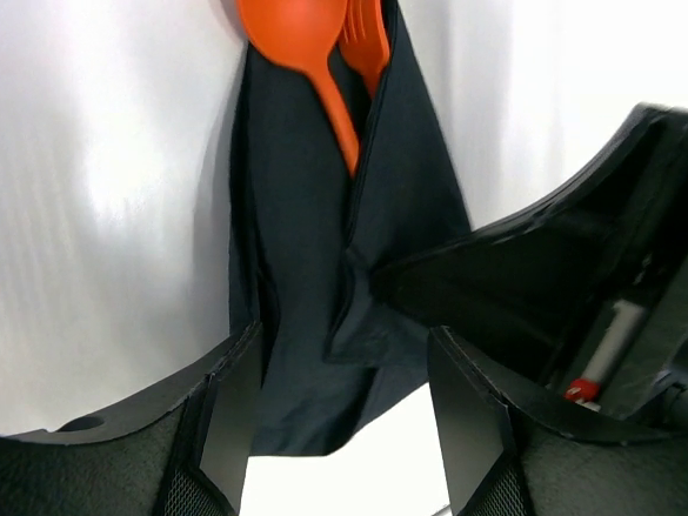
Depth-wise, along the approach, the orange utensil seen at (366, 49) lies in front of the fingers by ten centimetres.
